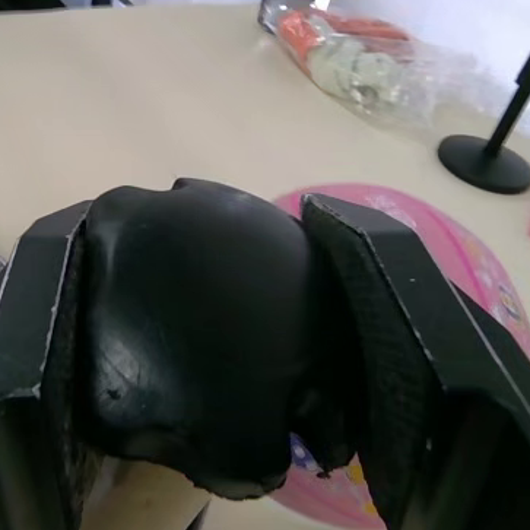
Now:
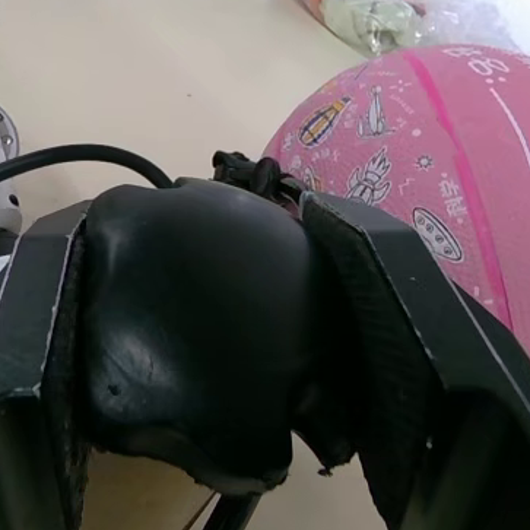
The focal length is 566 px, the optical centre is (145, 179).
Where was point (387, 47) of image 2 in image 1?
[370, 100]
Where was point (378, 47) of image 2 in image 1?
[362, 101]
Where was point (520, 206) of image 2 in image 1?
hidden
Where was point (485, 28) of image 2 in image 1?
[463, 77]
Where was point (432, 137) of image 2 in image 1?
hidden
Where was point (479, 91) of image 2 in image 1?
hidden
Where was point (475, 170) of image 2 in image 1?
hidden
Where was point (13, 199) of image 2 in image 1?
hidden
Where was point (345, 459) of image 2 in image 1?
on the gripper
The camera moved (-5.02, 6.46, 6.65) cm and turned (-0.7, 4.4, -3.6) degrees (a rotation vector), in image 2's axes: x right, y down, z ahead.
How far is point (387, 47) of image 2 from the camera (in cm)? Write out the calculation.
In image 1: (370, 100)
Lens distortion: small
Without the rotation = (370, 100) rotated by (0.7, -4.4, 3.6) degrees = (326, 108)
Shift in x = 326 − 387 = -61 px
Pixels from centre = 326 − 145 = 181 px
Depth = (focal length × move right − pixels from centre × move ahead) / shift = (566 × (-5.02) − 181 × 6.65) / (-61) = (-2841.32 − 1203.65) / (-61) = -4044.97 / (-61) = 66.3 cm
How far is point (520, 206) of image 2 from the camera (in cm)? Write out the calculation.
In image 1: hidden, so can't triangulate
Depth ≈ 18.6 cm
